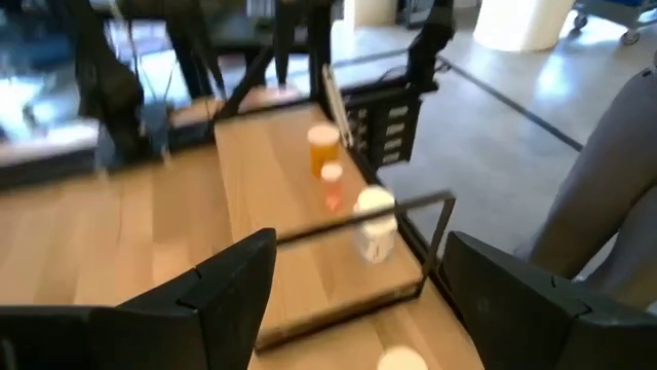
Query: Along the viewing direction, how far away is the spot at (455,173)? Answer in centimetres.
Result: Depth: 178.6 cm.
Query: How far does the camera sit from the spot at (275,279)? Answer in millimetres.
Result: I'd say 379 mm.
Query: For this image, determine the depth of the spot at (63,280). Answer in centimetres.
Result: I'd say 43.4 cm.
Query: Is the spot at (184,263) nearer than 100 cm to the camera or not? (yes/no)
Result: Yes.
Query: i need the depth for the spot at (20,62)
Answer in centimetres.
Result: Its depth is about 203.8 cm.
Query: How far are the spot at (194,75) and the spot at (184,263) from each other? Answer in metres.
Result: Straight line: 0.655 m.
